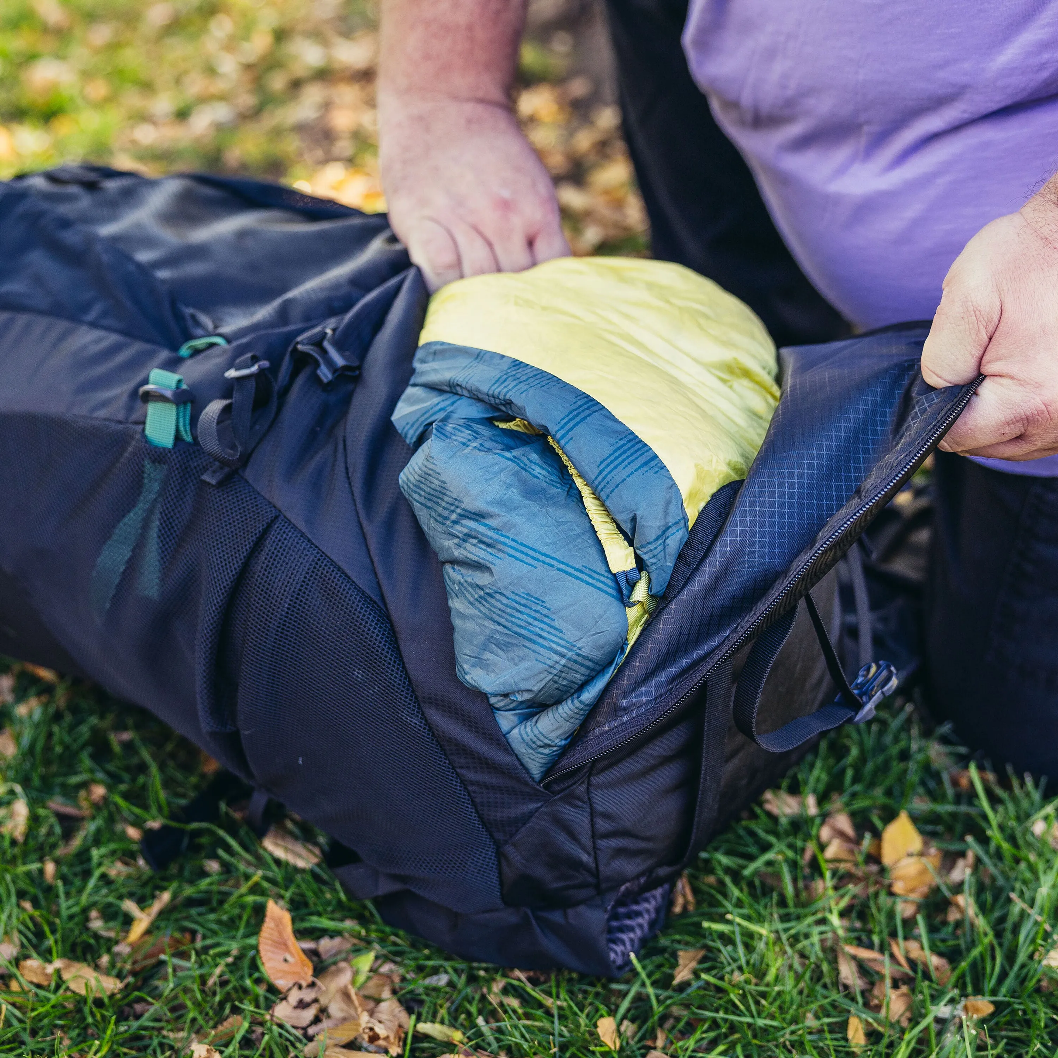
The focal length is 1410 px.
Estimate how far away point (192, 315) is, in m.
0.84
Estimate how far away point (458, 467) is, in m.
0.69
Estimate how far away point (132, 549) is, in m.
0.78
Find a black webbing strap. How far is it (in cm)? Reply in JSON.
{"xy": [710, 760], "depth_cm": 72.7}
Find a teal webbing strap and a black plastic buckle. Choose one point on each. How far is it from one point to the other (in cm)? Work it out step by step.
Teal webbing strap: at (129, 542), depth: about 77.7 cm
Black plastic buckle: at (873, 688), depth: about 76.6 cm
Gap in the image plane: about 41.4 cm
Depth gap = 77.7 - 76.6 = 1.1 cm
Straight-line distance = sqrt(gap in the image plane^2 + depth gap^2) = sqrt(41.4^2 + 1.1^2) = 41.4 cm
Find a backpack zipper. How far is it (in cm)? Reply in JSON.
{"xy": [797, 578], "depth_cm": 66.9}
